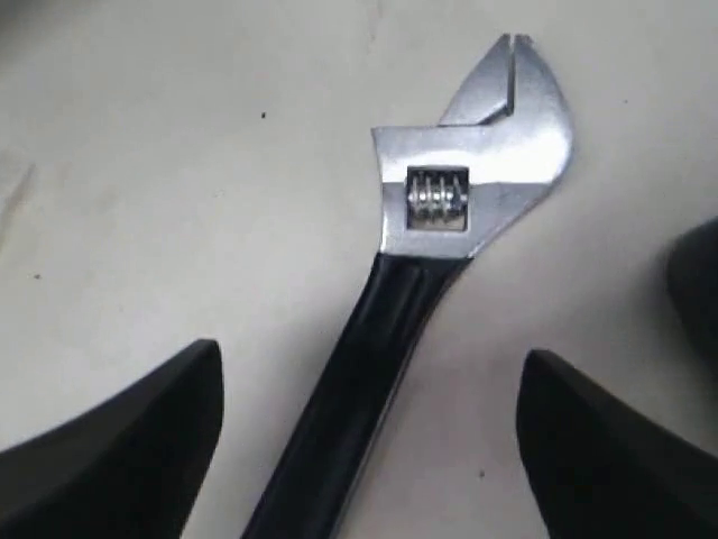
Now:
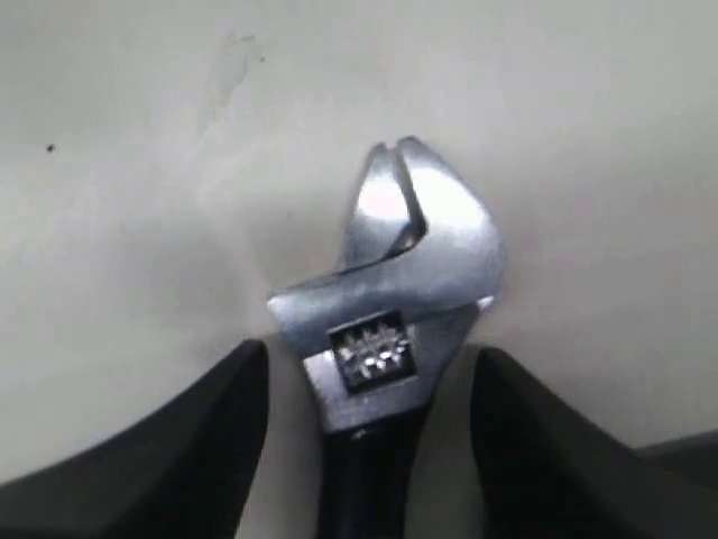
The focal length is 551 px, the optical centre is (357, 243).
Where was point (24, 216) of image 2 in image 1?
[253, 164]
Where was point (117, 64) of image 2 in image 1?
[288, 38]
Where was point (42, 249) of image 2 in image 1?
[271, 184]
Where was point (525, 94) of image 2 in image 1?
out of view
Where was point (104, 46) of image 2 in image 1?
[276, 29]
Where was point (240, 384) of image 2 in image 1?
on the gripper
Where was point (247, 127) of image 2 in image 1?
[389, 49]
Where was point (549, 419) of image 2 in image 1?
on the gripper
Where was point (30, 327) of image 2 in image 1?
[277, 242]
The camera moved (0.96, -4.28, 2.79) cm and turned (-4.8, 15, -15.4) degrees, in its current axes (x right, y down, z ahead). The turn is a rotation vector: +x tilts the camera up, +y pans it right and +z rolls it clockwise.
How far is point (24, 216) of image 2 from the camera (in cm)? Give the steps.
Match in image 1: (253, 164)
Lens distortion: small
With the camera's turn undone = (253, 164) rotated by (4.8, -15, 15.4) degrees = (125, 59)
Disparity in y = 59 - 216 = -157 px
Pixels from centre = 59 - 243 = -184 px
Depth = (focal length · move down - pixels from centre · move ahead) / disparity = (551 · (-4.28) - (-184) · 2.79) / (-157) = (-2358.28 - (-513.36)) / (-157) = -1844.92 / (-157) = 11.8 cm
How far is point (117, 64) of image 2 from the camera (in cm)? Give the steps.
Match in image 1: (288, 38)
Lens distortion: small
With the camera's turn undone = (288, 38) rotated by (4.8, -15, 15.4) degrees = (200, -62)
Disparity in y = -62 - 64 = -126 px
Pixels from centre = -62 - 243 = -305 px
Depth = (focal length · move down - pixels from centre · move ahead) / disparity = (551 · (-4.28) - (-305) · 2.79) / (-126) = (-2358.28 - (-850.95)) / (-126) = -1507.33 / (-126) = 12.0 cm
